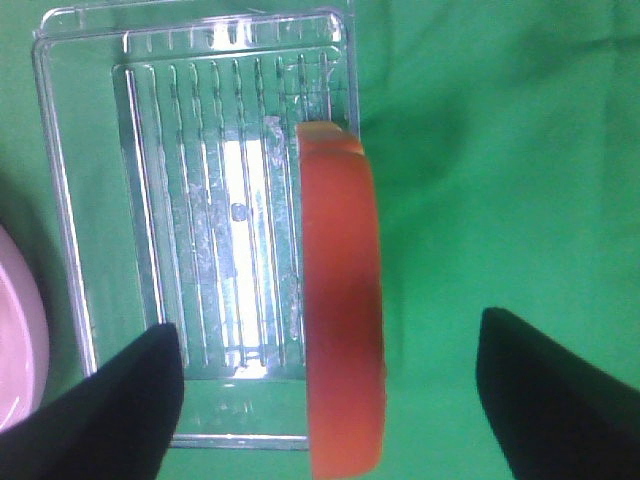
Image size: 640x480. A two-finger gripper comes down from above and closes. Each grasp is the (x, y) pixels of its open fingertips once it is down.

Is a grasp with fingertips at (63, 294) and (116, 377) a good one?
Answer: No

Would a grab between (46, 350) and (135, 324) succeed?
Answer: Yes

